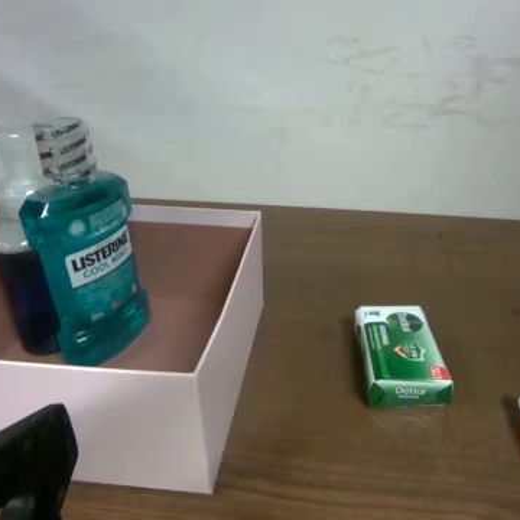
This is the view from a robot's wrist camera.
In image terms, the vertical direction the green soap pack must move to reach the mouthwash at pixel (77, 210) is up.
In this photo, the way the mouthwash must go, left or right, to reach the green soap pack is right.
